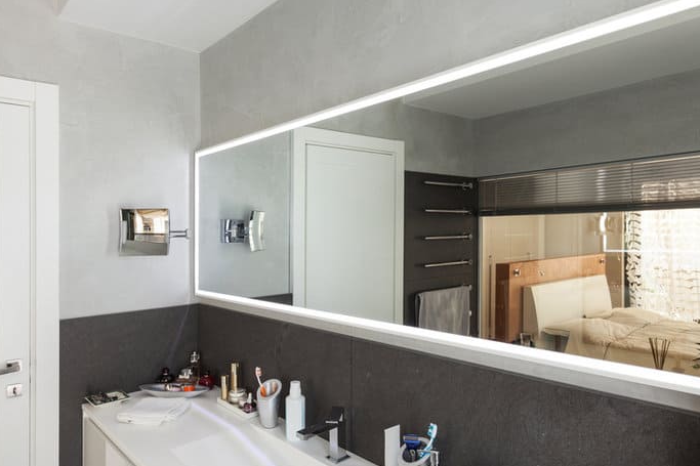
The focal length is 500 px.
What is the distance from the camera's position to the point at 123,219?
6.56 ft

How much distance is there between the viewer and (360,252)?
1.43 meters

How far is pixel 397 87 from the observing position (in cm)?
129

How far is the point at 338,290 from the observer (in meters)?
1.50

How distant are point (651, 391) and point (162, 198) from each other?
189 centimetres

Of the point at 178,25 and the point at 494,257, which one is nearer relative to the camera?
the point at 494,257

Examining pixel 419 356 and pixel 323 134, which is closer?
pixel 419 356

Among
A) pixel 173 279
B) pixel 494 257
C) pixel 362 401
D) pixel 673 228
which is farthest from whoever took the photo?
pixel 173 279

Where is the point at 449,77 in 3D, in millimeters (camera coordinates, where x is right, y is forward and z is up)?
(224, 1169, 354)

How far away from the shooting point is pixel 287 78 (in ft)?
5.62

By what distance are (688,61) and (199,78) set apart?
1.93 meters

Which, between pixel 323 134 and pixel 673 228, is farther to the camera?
pixel 323 134

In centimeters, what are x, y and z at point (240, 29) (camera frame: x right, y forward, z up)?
(-44, 199, 81)

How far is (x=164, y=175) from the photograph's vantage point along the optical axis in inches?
84.4

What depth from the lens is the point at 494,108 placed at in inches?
43.3

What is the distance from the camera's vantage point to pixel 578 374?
3.14 ft

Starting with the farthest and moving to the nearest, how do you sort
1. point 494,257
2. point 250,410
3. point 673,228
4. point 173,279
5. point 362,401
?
point 173,279
point 250,410
point 362,401
point 494,257
point 673,228

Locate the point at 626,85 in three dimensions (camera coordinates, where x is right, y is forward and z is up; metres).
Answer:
(0.47, 0.90, 0.25)

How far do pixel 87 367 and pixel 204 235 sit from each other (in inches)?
28.3

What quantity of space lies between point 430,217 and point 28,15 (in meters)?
1.70

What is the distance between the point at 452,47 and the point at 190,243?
1.50 metres

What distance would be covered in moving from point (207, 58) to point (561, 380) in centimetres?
193

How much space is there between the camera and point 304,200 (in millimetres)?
1651
